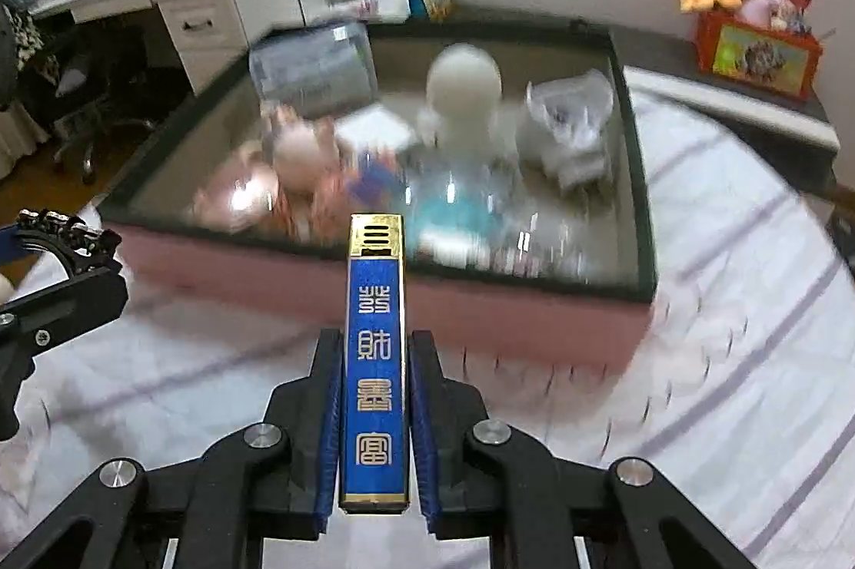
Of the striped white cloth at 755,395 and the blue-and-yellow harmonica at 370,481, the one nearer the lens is the blue-and-yellow harmonica.
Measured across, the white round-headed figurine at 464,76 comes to four centimetres.
